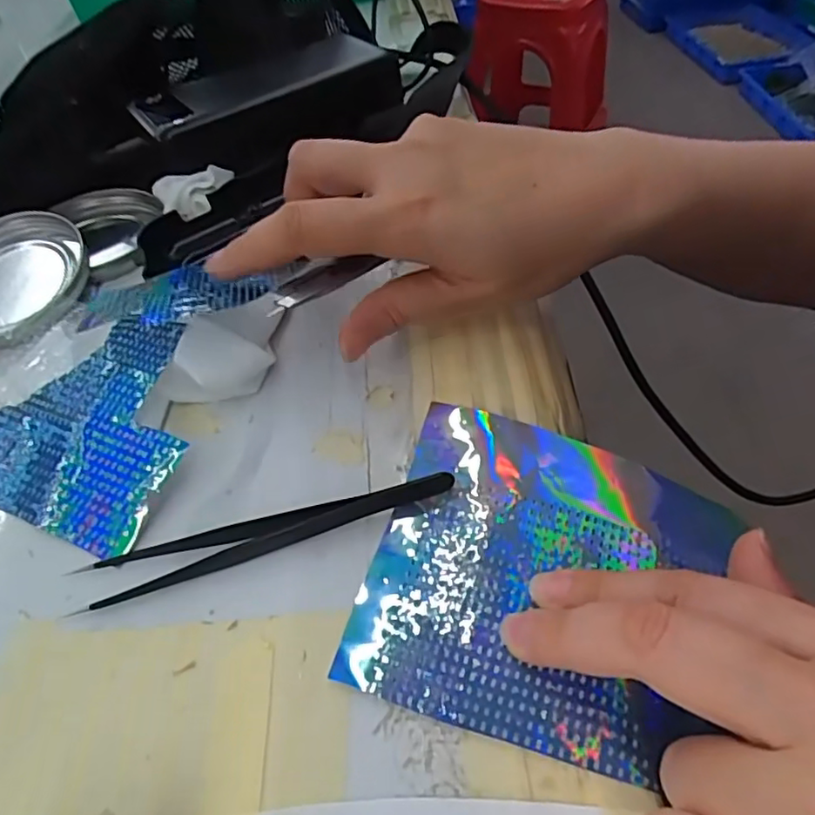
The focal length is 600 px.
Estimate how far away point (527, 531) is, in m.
0.19
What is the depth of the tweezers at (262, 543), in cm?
20.2
